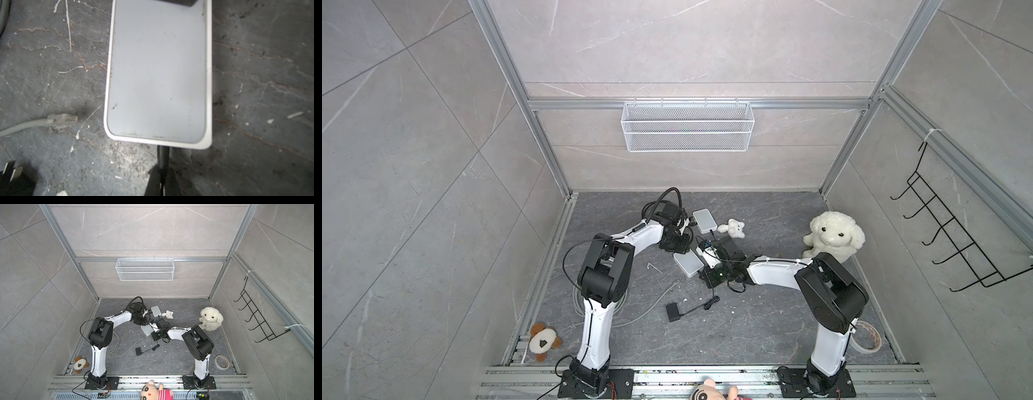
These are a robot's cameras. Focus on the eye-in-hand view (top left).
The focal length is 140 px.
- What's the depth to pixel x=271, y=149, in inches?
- 3.1 inches.
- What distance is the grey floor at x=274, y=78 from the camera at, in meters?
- 0.082 meters.
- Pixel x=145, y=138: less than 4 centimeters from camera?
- Nope.
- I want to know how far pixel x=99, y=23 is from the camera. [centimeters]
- 13.6 centimeters.
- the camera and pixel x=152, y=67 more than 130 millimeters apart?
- Nope.
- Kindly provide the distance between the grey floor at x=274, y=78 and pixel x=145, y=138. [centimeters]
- 8.7 centimeters.
